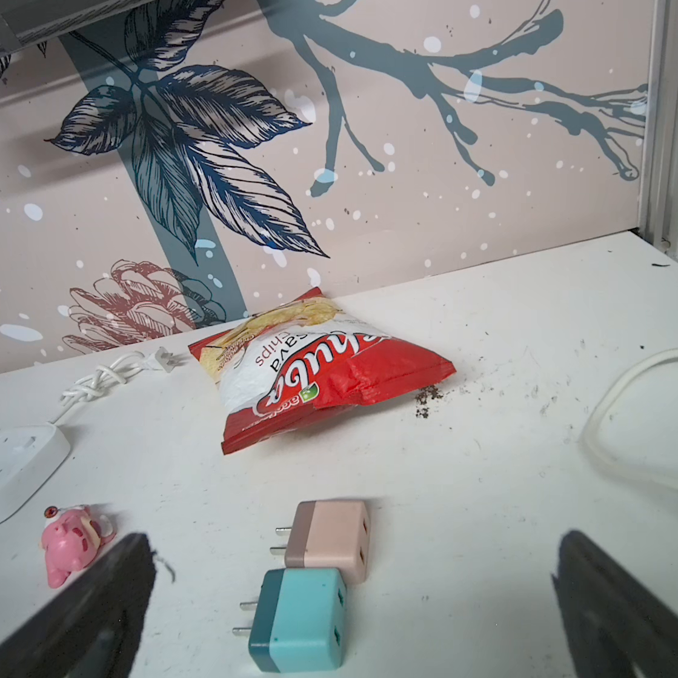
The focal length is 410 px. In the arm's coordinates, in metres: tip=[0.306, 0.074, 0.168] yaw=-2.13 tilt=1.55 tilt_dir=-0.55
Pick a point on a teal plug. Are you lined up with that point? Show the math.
Teal plug: at (297, 631)
Spot straight below the gripper: below the image
Offset right in the image ≈ -0.062 m
Offset up in the image ≈ 0.056 m
Image right, in the arm's axes = (cos(yaw), sin(yaw)) = (cos(-2.13), sin(-2.13)) = (-0.531, -0.848)
Image up, in the arm's axes = (-sin(yaw), cos(yaw)) = (0.848, -0.531)
Move = offset right × image right + offset up × image up = -0.062 × (-0.531, -0.848) + 0.056 × (0.848, -0.531) = (0.080, 0.023) m
New position = tip + move = (0.306, 0.074) + (0.080, 0.023) = (0.386, 0.097) m
Distance to move = √(0.080² + 0.023²) = 0.083 m
Lined up (within 0.02 m)? 0.083 ≥ 0.02, so no
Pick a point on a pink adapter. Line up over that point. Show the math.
Pink adapter: at (326, 534)
Spot straight below the gripper: below the image
Offset right in the image ≈ -0.048 m
Offset up in the image ≈ 0.103 m
Image right, in the arm's axes = (cos(yaw), sin(yaw)) = (cos(-2.13), sin(-2.13)) = (-0.531, -0.848)
Image up, in the arm's axes = (-sin(yaw), cos(yaw)) = (0.848, -0.531)
Move = offset right × image right + offset up × image up = -0.048 × (-0.531, -0.848) + 0.103 × (0.848, -0.531) = (0.113, -0.014) m
New position = tip + move = (0.306, 0.074) + (0.113, -0.014) = (0.419, 0.060) m
Distance to move = √(0.113² + (-0.014)²) = 0.114 m
Lined up before the move (within 0.02 m)? 0.114 ≥ 0.02, so no
